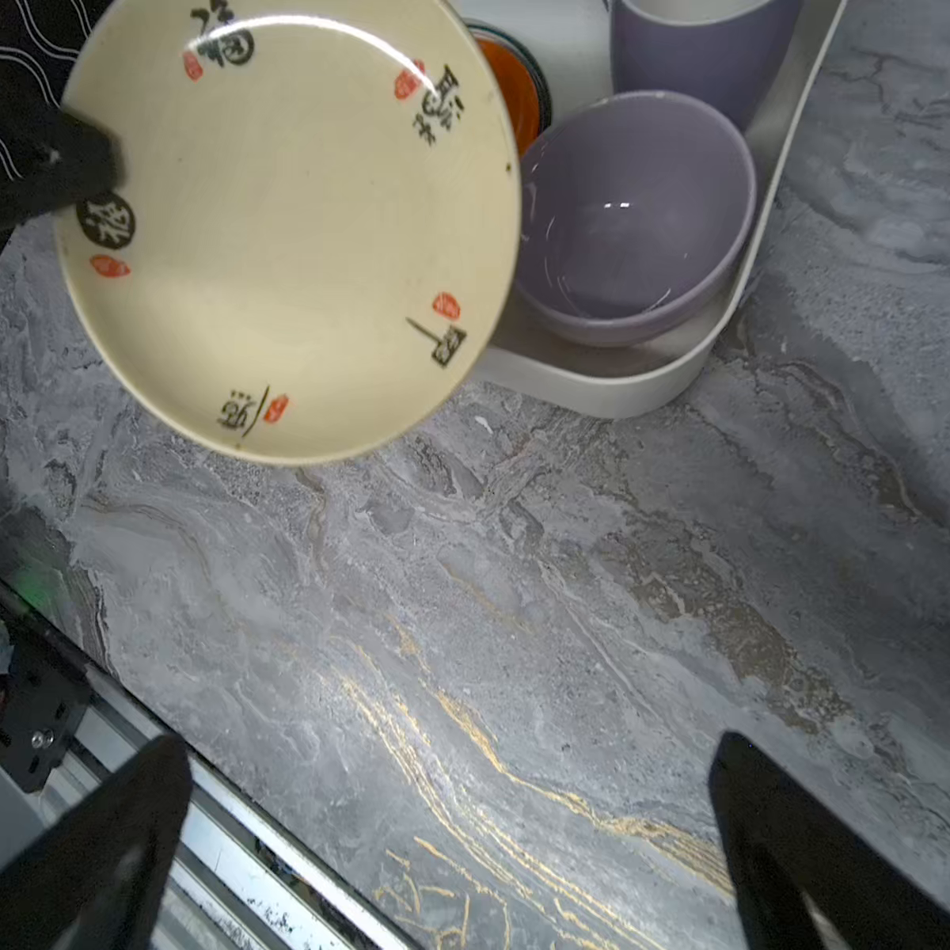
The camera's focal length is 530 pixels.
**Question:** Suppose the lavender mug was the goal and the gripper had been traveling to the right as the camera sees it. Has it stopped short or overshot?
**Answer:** stopped short

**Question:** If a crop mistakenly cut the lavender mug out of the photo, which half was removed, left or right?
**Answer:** right

